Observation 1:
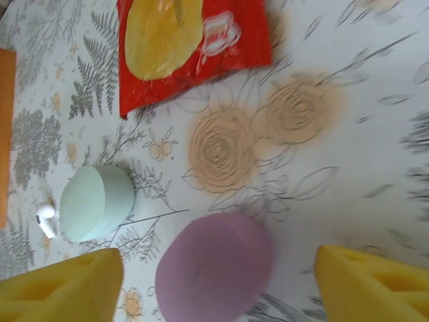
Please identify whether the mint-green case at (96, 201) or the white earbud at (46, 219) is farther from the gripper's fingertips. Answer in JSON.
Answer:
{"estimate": "white earbud"}
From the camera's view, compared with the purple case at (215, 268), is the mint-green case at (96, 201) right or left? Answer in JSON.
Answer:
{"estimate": "left"}
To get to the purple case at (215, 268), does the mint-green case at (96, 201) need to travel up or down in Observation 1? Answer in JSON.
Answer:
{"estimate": "down"}
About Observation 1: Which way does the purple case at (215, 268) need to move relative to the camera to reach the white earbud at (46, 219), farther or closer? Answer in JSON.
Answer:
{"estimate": "farther"}
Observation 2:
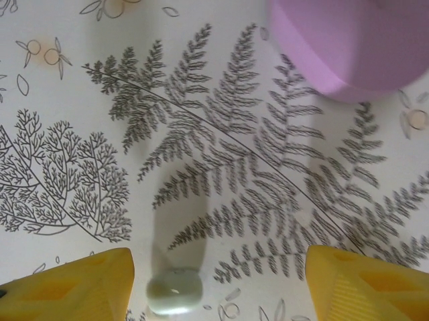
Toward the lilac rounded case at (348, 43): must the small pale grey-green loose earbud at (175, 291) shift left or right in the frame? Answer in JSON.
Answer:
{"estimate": "right"}
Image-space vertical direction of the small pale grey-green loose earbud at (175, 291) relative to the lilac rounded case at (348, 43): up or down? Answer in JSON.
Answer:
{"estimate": "down"}
